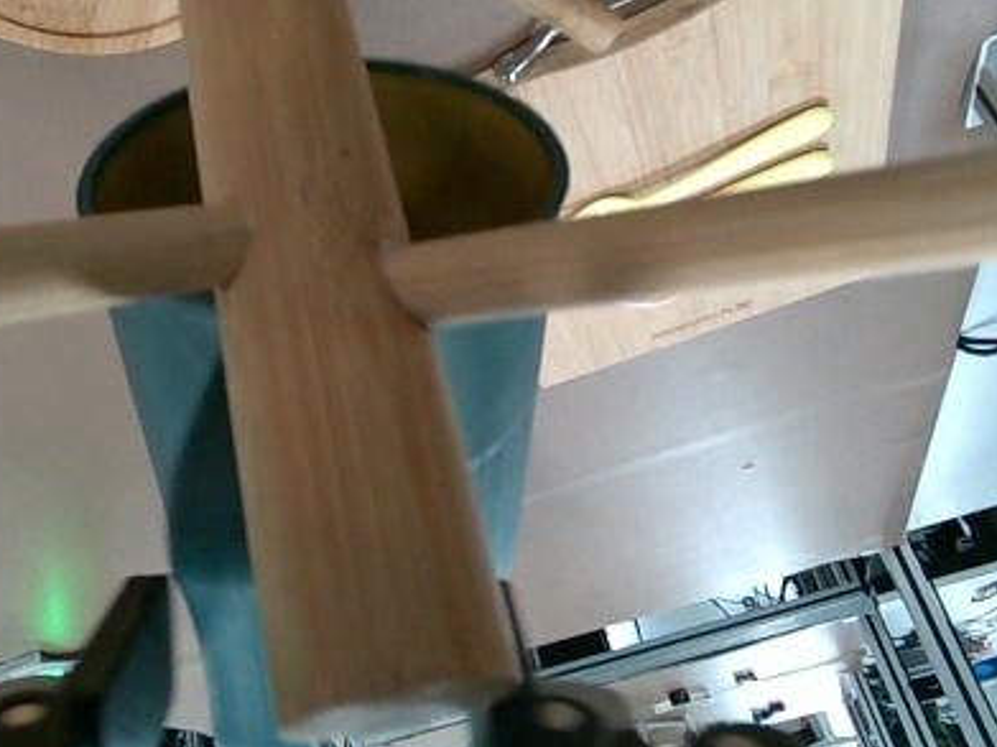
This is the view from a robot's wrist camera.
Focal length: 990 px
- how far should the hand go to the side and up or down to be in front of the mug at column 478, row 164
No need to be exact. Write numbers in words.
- three centimetres right and eight centimetres up
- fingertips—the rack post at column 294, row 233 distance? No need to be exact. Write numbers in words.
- nine centimetres
